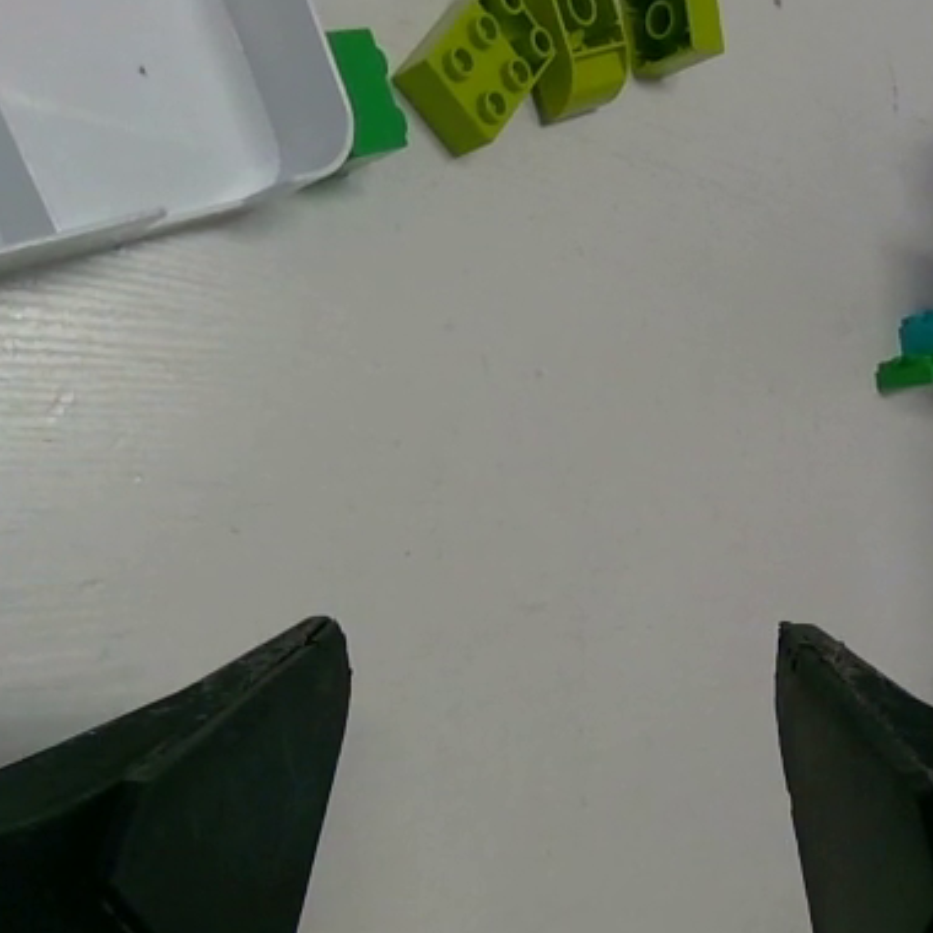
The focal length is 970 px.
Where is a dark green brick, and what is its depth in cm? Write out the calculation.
Location: (362, 89)
Opposite edges: (360, 29), (377, 157)
Size in pixels = sqrt((377 - 360)**2 + (157 - 29)**2) = 129 px
Physical size ~ 3.4 cm
Depth = focal length * physical size / size in pixels = 970 * 3.4 / 129 = 25.6 cm
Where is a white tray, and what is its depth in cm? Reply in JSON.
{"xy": [290, 87], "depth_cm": 25.5}
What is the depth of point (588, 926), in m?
0.365
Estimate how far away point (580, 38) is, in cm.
33.6
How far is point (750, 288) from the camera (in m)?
0.432
